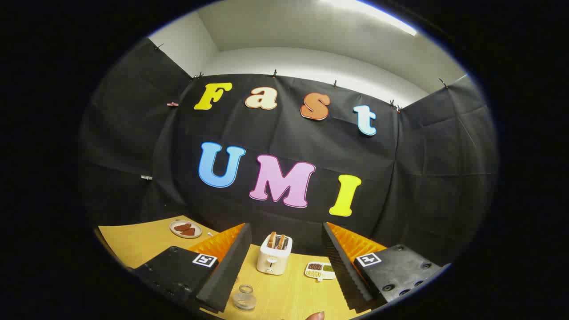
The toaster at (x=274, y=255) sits 17.3 in from the camera.
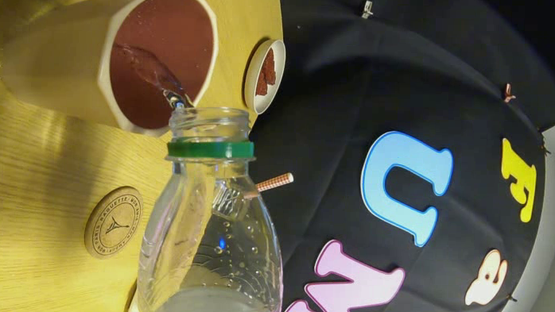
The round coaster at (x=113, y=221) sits 9.3 in from the camera.
